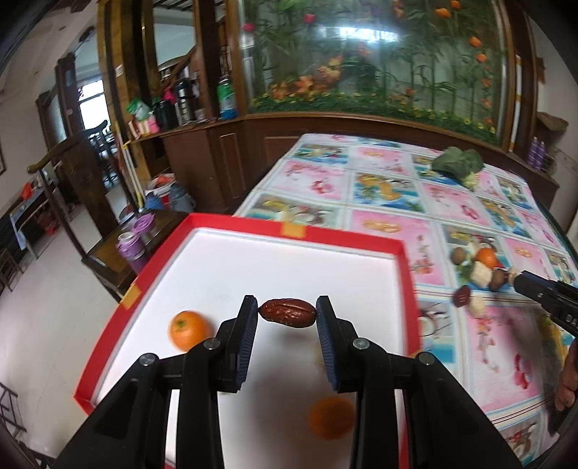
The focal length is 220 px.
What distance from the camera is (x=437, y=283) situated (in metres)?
0.21

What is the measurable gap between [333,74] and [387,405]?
141.3cm

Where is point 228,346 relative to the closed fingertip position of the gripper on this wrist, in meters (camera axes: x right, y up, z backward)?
(-0.022, -0.005, 0.052)

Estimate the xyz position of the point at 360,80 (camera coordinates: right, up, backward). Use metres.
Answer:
(0.430, 0.957, -0.993)

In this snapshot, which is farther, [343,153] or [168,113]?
[168,113]

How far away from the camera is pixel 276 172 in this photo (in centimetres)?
41.7

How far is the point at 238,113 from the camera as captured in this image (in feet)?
4.06

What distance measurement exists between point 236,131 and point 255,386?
145.9cm

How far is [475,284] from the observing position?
0.20 m

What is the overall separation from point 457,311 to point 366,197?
0.23 m

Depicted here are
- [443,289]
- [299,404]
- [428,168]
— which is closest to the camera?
[299,404]

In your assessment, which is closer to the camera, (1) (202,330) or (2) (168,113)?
(1) (202,330)

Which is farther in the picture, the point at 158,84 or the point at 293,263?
the point at 158,84

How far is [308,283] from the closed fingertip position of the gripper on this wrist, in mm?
90

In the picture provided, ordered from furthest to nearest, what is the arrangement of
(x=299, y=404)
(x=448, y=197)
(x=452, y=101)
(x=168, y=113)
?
(x=168, y=113), (x=452, y=101), (x=448, y=197), (x=299, y=404)

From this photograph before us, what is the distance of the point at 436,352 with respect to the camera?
153mm

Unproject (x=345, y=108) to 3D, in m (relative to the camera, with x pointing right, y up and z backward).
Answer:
(0.350, 0.812, -1.119)

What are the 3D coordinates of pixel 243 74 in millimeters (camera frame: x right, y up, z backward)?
(-274, 1072, -1088)

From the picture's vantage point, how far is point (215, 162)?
136.5 cm

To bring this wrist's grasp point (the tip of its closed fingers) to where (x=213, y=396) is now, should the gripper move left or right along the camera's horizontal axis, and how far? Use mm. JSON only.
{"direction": "left", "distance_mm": 23}

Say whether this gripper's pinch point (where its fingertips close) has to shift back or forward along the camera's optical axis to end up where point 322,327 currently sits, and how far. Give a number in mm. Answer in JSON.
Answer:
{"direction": "back", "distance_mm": 31}

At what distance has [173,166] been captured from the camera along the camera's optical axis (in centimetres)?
145.8

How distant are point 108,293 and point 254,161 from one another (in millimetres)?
1384

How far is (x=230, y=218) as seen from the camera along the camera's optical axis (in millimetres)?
262

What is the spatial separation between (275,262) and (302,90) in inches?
50.38

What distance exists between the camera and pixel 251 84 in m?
1.16

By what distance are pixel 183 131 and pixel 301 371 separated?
1542 millimetres
